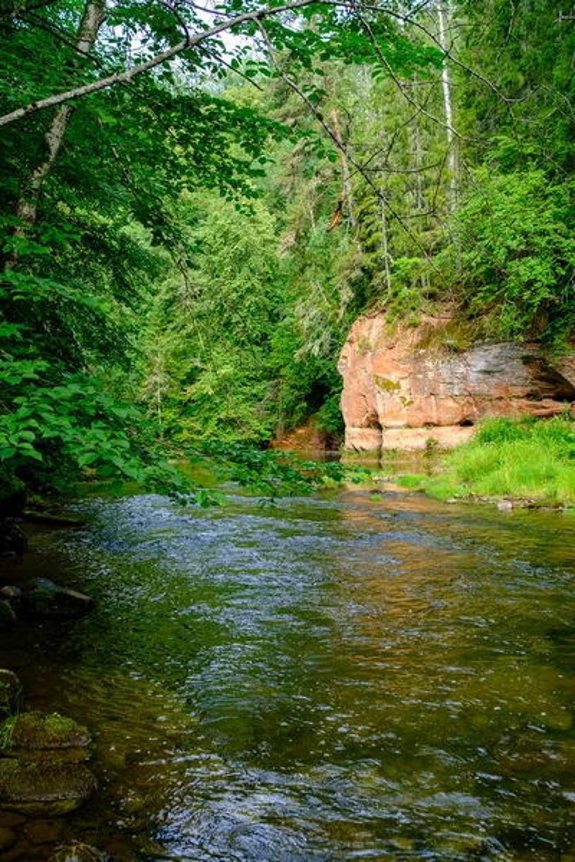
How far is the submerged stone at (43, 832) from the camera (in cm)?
302.7
